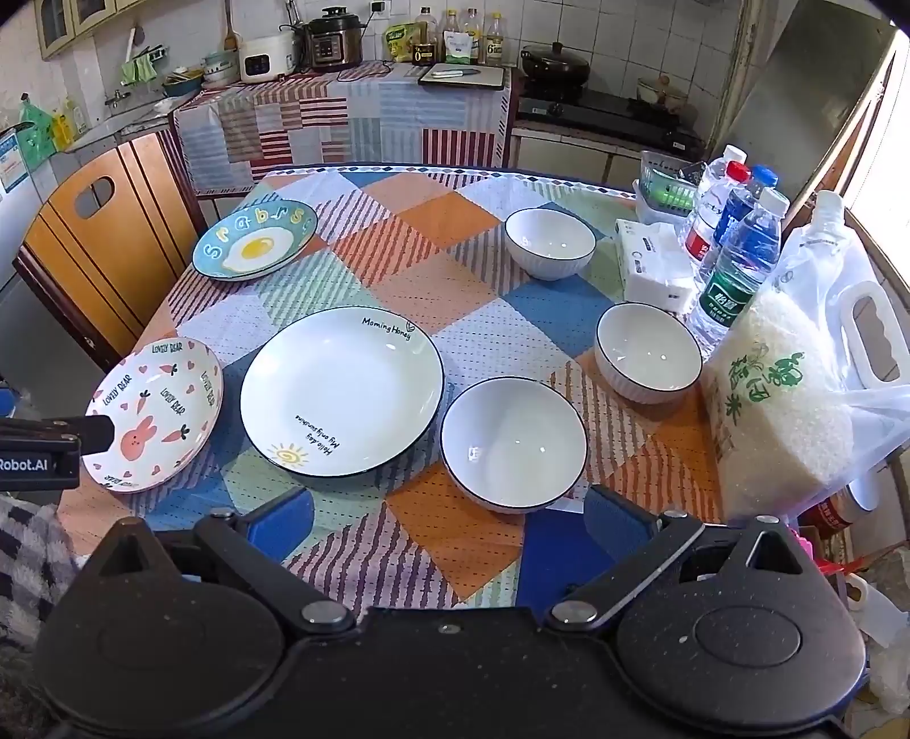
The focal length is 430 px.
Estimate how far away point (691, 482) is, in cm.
36.5
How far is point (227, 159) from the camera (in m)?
1.36
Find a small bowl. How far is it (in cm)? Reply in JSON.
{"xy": [649, 357], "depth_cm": 42.1}
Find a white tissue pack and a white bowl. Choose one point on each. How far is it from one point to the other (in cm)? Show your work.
White tissue pack: at (655, 268), depth ≈ 47.6 cm
White bowl: at (513, 440), depth ≈ 37.6 cm
Gap across the image ≈ 28.7 cm
Depth gap = 47.6 − 37.6 = 10.0 cm
Total distance = √(gap across the image² + depth gap²) = √(28.7² + 10.0²) = 30.4 cm
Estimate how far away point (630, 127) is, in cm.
117.4
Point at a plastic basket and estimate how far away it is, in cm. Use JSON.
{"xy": [668, 193], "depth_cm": 53.8}
